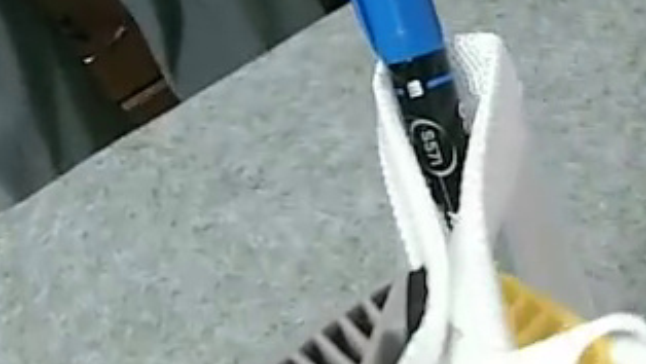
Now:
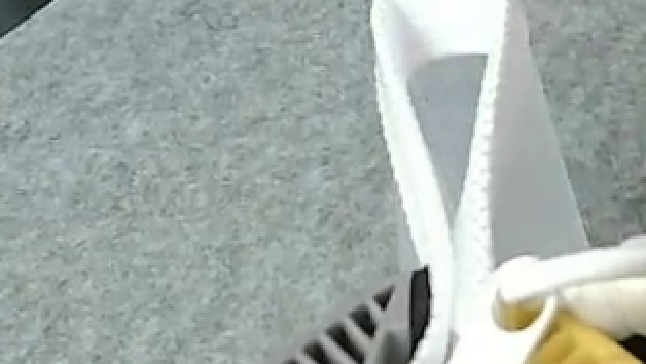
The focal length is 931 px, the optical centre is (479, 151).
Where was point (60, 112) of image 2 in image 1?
[294, 164]
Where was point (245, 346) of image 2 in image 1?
out of view
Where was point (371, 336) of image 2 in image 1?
on the gripper
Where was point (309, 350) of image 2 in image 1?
on the gripper
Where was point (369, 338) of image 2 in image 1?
on the gripper
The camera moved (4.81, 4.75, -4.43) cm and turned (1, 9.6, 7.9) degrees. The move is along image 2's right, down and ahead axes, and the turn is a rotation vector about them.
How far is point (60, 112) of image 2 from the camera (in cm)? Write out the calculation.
Same point in image 1: (294, 164)
Lens distortion: small
Without the rotation = (294, 164) rotated by (-1, -9.6, -7.9) degrees = (130, 219)
Disparity in y = 219 - 112 = 107 px
Pixels from centre = 219 - 151 = 68 px
Depth = (focal length × move down - pixels from centre × move ahead) / disparity = (931 × 4.75 - 68 × (-4.43)) / 107 = (4422.25 - (-301.24)) / 107 = 4723.49 / 107 = 44.1 cm
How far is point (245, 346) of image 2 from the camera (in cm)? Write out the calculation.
Same point in image 1: out of view, so can't triangulate
Depth by eye ≈ 36.1 cm
